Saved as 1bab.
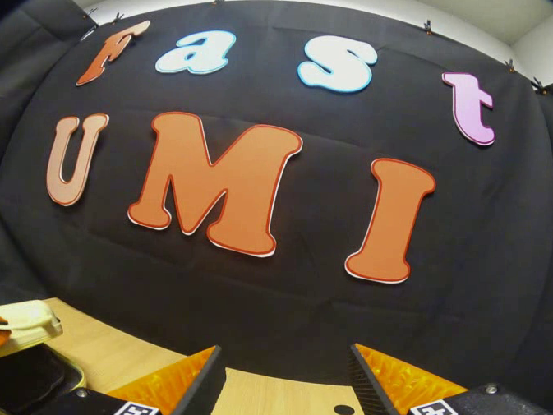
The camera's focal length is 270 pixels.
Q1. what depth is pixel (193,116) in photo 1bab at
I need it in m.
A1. 0.586

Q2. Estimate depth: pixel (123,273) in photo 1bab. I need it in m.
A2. 0.574

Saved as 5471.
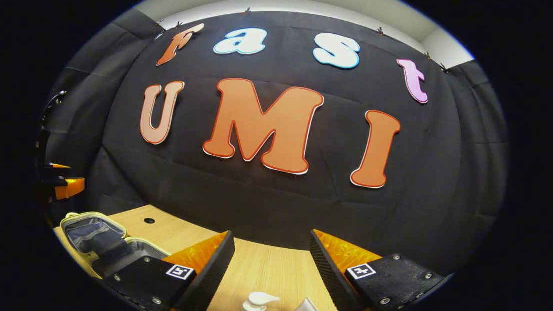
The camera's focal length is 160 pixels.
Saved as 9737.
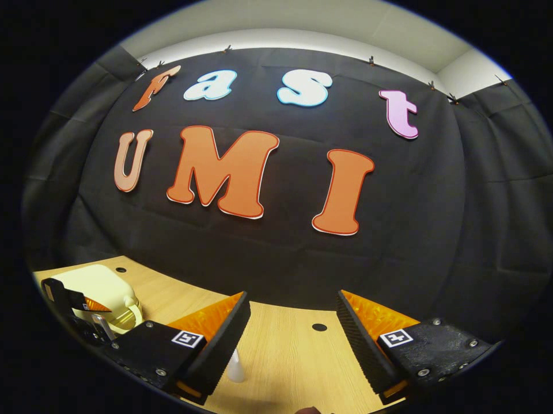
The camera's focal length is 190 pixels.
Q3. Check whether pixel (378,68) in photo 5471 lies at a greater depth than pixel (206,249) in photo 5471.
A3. Yes

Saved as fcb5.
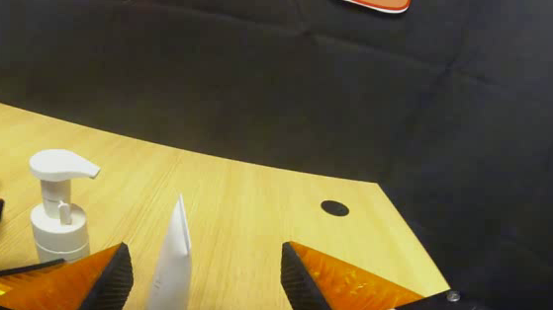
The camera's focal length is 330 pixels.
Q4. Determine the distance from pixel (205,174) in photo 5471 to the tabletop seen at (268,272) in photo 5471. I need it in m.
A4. 0.454

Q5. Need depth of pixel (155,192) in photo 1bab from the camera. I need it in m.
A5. 0.568

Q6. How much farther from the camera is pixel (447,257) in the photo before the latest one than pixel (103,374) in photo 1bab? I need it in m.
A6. 0.129

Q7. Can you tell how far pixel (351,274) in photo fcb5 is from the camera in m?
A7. 0.128

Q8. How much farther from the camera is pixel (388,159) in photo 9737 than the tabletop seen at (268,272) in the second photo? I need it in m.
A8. 0.132

